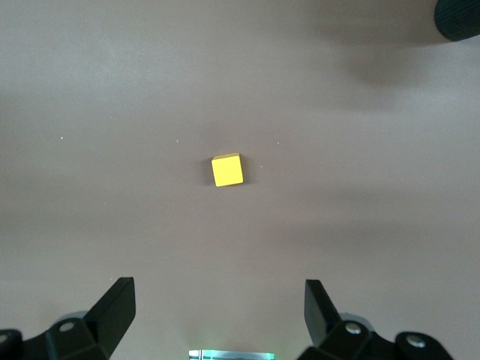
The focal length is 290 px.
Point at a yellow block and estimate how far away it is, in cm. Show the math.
Location: (227, 166)
Edges: (225, 154), (229, 184)
Size in pixels = sqrt((229 - 225)**2 + (184 - 154)**2) = 30 px
Actual size ~ 5.5 cm
Distance = focal length * actual size / size in pixels = 290 * 5.5 / 30 = 53.2 cm
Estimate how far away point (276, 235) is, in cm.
59.2
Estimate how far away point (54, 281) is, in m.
0.62
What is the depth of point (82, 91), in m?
0.53
